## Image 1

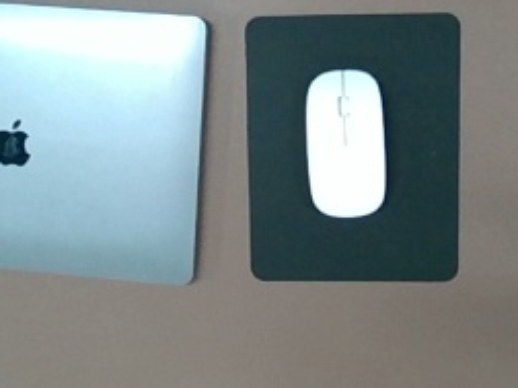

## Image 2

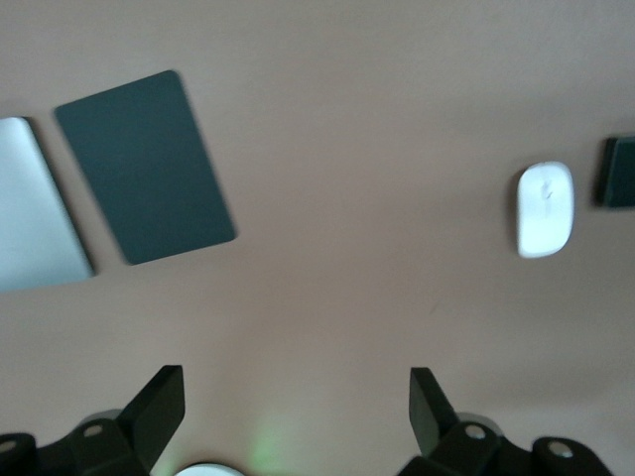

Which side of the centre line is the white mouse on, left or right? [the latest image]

Right.

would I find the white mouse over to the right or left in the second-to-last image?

Right.

